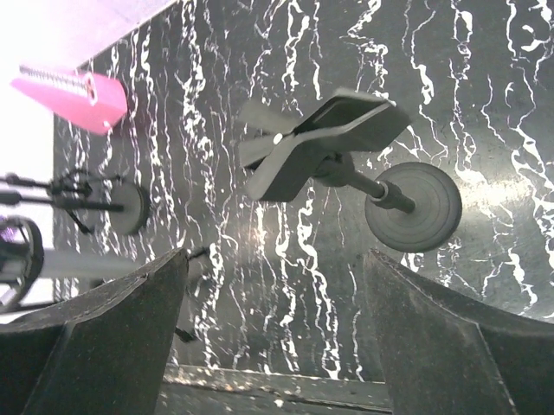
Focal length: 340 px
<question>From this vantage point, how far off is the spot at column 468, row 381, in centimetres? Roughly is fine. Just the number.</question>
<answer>7</answer>
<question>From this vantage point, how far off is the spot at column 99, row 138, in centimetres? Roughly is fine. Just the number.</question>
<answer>78</answer>
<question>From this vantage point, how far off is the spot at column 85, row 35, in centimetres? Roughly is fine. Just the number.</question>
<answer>76</answer>
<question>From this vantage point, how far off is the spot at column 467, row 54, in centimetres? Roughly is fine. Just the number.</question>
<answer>40</answer>
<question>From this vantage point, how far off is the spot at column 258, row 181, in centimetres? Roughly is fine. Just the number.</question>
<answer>16</answer>
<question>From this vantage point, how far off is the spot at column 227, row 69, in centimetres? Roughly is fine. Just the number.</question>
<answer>59</answer>
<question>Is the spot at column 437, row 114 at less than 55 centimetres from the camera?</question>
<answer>Yes.</answer>
